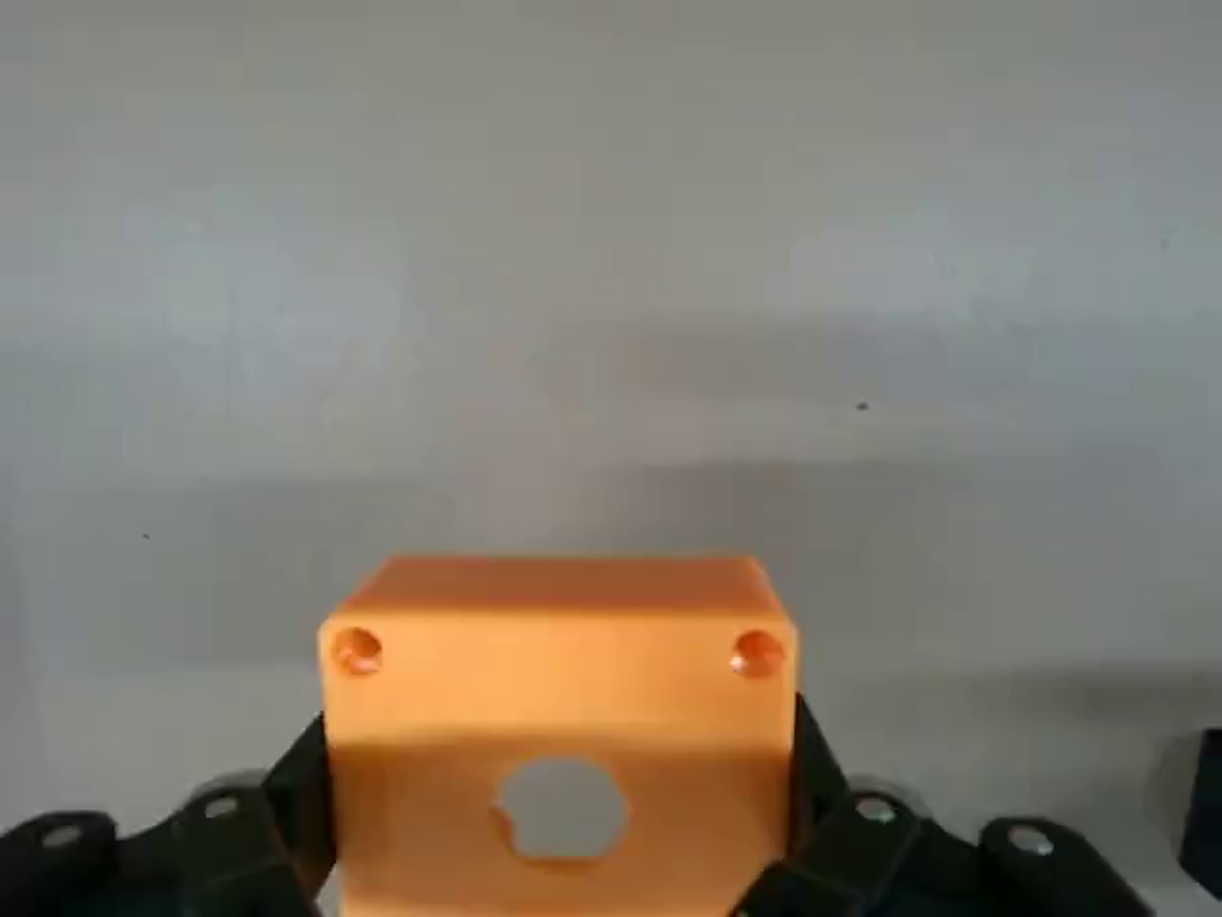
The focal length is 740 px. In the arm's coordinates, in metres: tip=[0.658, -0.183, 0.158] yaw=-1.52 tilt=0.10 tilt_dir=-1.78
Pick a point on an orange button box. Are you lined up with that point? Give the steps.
Orange button box: pixel (562, 717)
Spot straight below the gripper: (565, 532)
Gap right in the picture ≈ -0.003 m
Gap up in the picture ≈ 0.017 m, ignoring height (the point only appears below the landing spot because of the viewpoint)
Picture right, in the arm's axes = (cos(yaw), sin(yaw)) = (cos(-1.52), sin(-1.52)) = (0.051, -0.999)
Picture up, in the arm's axes = (-sin(yaw), cos(yaw)) = (0.999, 0.051)
Move = gap right · picture right + gap up · picture up = -0.003 · (0.051, -0.999) + 0.017 · (0.999, 0.051) = (0.017, 0.004) m
Goal = tip + move = (0.658, -0.183) + (0.017, 0.004) = (0.675, -0.179) m
Length of the move = √(0.017² + 0.004²) = 0.017 m
Lined up (within 0.02 m)? 0.017 < 0.02, so yes
